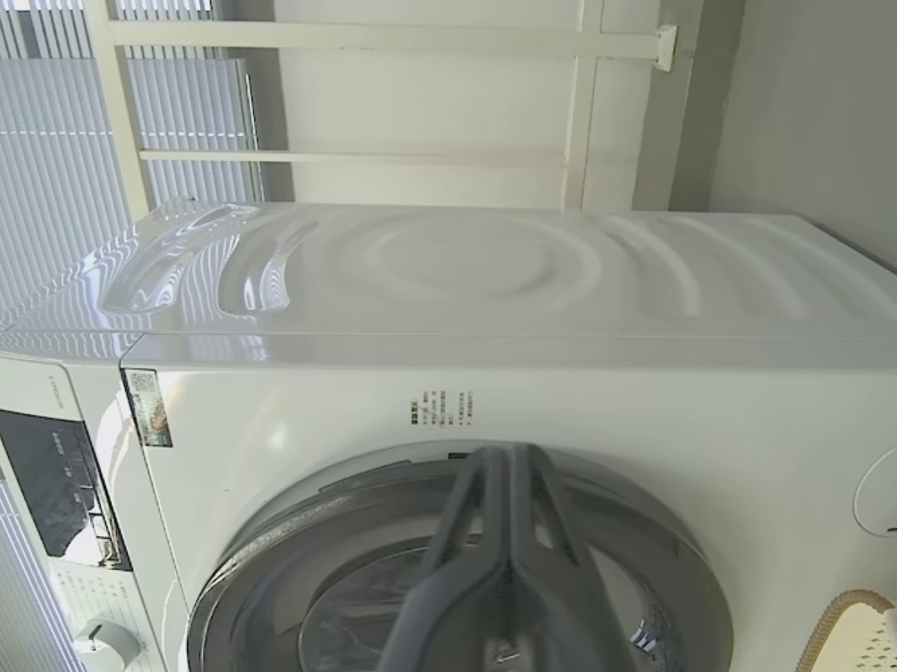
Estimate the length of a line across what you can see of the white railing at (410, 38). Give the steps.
Actual size ~ 90.3 cm
Opposite edges: (93, 46), (672, 32)
Apparent size = sqrt((672 - 93)**2 + (46 - 32)**2) = 579 px
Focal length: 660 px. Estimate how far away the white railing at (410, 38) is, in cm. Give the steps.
Distance from the camera = focal length * actual size / apparent size = 660 * 90.3 / 579 = 102.9 cm
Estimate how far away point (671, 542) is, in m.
0.47
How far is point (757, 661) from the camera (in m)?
0.61
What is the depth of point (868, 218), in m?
0.69
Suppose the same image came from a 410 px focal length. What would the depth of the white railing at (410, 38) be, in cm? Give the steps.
Distance from the camera = focal length * actual size / apparent size = 410 * 90.3 / 579 = 63.9 cm
